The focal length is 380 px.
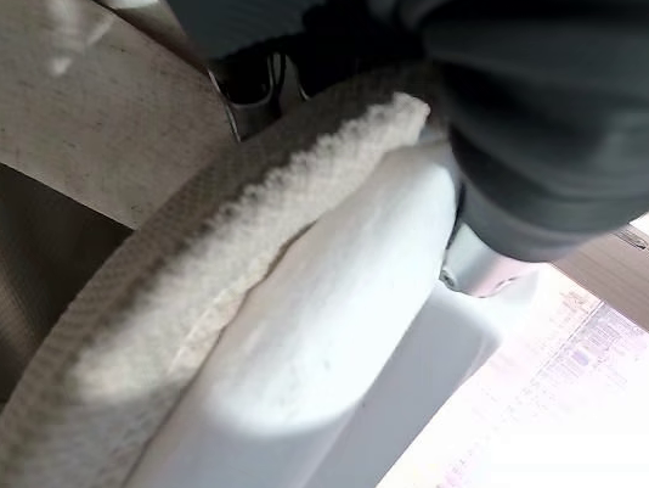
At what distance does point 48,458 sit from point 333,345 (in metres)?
0.05

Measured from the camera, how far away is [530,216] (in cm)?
6.6

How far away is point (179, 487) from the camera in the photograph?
0.07m

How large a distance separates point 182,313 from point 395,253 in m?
0.04

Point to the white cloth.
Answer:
[310, 371]

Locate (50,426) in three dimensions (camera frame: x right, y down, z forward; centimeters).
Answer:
(-4.5, 3.0, 6.3)

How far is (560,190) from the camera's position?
0.202 ft

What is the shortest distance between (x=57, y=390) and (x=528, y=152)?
85mm

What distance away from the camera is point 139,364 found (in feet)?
0.21

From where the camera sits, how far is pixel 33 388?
0.06m

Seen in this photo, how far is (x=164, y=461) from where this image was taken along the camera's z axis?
0.07 meters

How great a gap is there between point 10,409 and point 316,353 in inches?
2.11

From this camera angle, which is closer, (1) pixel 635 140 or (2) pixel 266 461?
(1) pixel 635 140

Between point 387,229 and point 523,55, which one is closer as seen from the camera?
point 523,55

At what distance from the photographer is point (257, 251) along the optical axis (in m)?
0.07

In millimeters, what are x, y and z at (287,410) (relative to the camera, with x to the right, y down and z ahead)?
(-7, 33, 74)

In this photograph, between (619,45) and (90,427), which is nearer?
(619,45)

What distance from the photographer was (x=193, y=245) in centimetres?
6.7
